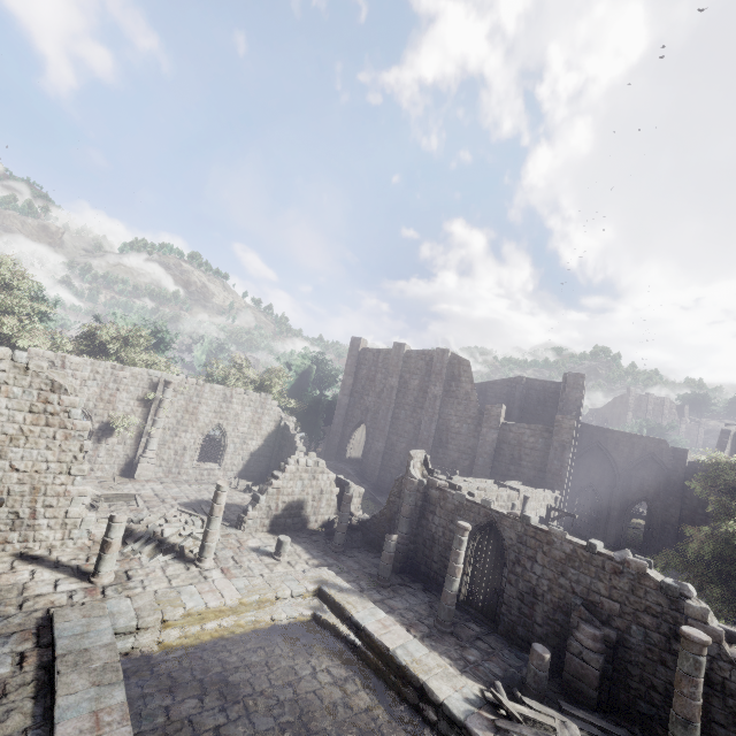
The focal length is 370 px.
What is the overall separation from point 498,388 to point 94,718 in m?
36.7

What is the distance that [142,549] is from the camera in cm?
1477

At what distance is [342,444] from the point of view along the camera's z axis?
35719mm

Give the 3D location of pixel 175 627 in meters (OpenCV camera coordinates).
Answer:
(-5.88, 7.91, 11.23)

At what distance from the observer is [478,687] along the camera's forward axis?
11445 millimetres

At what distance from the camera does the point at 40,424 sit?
13.3 m

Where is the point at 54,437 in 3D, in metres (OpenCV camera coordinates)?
(-11.56, 2.57, 13.57)

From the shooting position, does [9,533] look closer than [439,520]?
Yes

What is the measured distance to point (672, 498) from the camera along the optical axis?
99.5ft

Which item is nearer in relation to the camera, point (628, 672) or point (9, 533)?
point (628, 672)

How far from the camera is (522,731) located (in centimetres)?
952

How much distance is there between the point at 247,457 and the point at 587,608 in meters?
23.4

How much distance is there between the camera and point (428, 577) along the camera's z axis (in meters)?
17.8

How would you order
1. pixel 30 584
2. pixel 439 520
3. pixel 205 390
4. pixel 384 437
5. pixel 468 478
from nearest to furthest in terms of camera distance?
1. pixel 30 584
2. pixel 439 520
3. pixel 468 478
4. pixel 205 390
5. pixel 384 437

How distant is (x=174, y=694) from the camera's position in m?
9.15

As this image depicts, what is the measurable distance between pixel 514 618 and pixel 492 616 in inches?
45.4

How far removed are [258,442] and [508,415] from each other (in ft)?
79.6

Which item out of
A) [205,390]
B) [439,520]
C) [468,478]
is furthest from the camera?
[205,390]

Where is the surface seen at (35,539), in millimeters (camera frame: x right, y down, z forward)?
(-12164, 6281, 13445)

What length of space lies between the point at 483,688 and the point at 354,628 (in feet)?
14.5

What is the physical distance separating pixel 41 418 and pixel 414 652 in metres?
15.2

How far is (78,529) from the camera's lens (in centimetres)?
1429

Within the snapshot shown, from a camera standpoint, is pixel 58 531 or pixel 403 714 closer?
pixel 403 714
